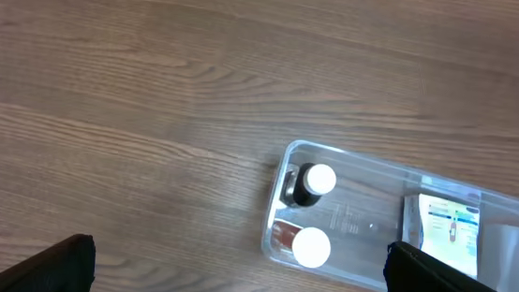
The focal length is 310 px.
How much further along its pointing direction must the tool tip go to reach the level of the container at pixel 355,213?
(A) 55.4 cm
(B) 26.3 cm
(B) 26.3 cm
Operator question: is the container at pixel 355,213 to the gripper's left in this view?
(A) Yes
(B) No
(B) No
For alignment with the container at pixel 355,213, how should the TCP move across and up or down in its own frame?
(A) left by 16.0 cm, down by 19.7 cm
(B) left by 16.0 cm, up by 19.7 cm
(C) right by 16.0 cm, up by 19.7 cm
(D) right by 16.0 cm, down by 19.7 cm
(D) right by 16.0 cm, down by 19.7 cm
